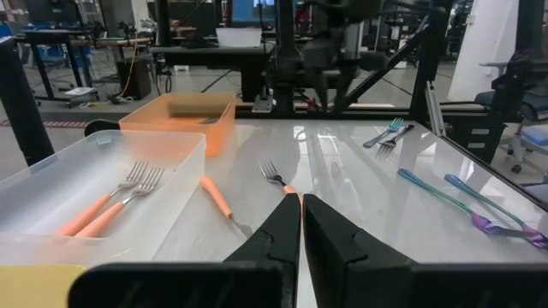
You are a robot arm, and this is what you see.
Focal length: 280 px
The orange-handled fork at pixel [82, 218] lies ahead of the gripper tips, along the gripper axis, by 7.6 in.
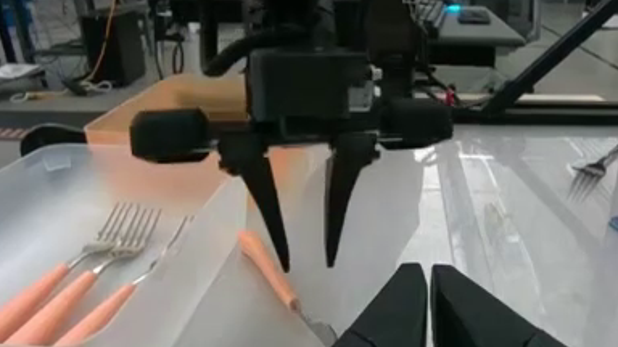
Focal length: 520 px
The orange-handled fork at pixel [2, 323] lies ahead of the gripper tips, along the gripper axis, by 7.1 in.
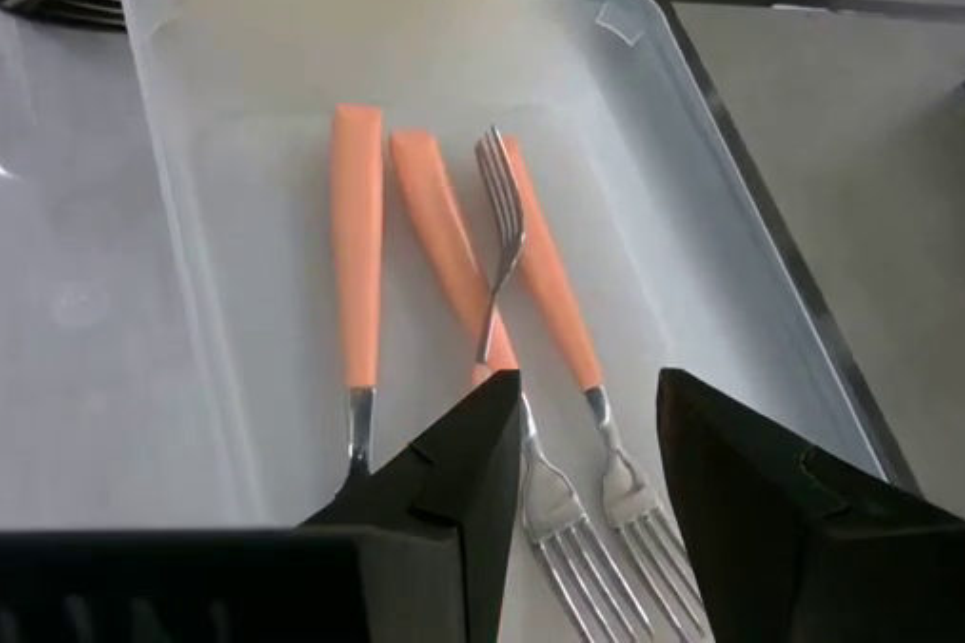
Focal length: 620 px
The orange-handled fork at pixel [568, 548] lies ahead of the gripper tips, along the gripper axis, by 3.0 in.
